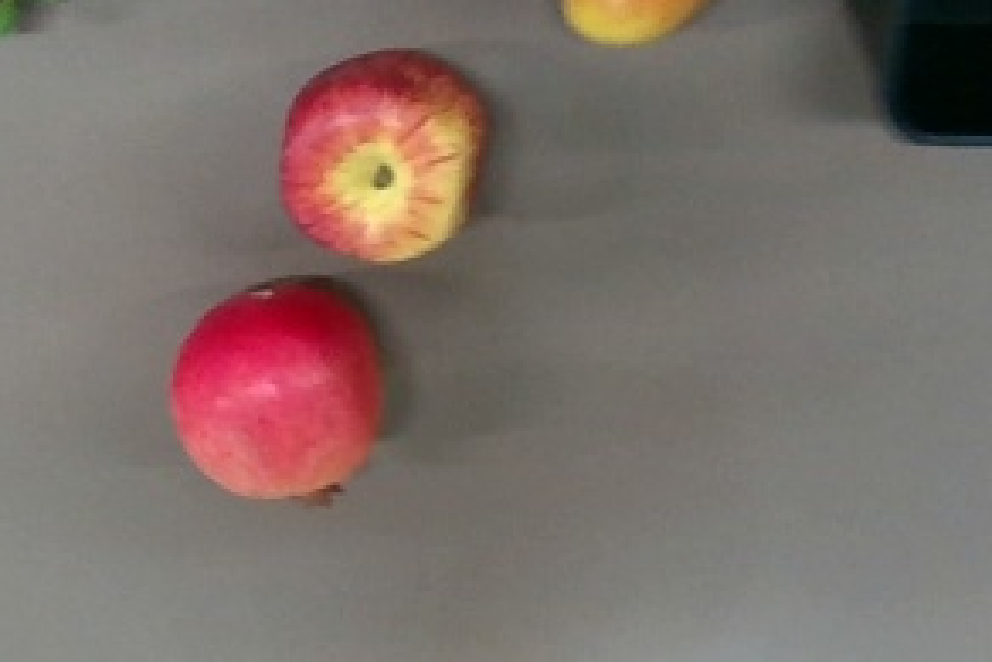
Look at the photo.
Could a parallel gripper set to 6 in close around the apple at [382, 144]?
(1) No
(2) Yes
2
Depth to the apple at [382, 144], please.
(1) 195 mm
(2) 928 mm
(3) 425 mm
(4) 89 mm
3
